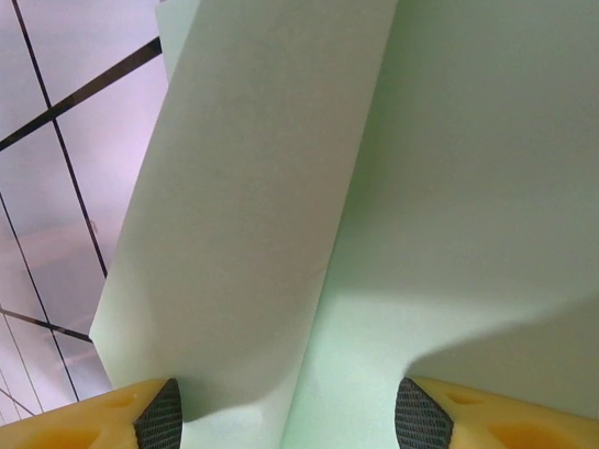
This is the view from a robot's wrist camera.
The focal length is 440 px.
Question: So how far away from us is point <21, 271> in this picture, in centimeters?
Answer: about 24.5cm

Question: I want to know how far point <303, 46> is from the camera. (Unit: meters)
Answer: about 0.078m

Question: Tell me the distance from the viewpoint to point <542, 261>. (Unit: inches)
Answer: about 2.7in

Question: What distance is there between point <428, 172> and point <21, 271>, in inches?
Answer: about 10.0in

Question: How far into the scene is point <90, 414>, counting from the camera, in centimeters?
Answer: about 7.1cm

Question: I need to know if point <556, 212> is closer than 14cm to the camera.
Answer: yes

